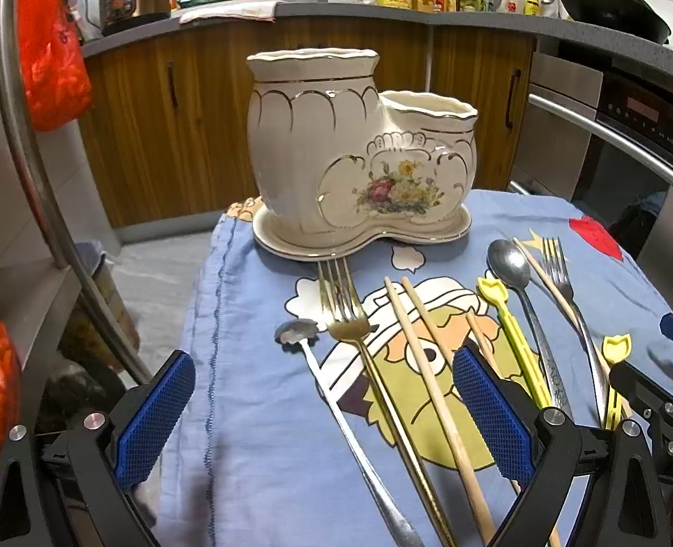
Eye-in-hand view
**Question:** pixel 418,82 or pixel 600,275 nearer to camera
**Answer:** Pixel 600,275

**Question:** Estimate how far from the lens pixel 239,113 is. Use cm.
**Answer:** 88.7 cm

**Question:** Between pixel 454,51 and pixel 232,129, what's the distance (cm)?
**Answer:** 73.7 cm

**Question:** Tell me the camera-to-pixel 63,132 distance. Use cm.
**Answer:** 64.4 cm

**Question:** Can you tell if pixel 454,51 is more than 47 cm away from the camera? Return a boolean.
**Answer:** True

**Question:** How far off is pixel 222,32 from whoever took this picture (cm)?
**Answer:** 69.7 cm

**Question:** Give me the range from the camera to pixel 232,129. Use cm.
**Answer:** 91.6 cm

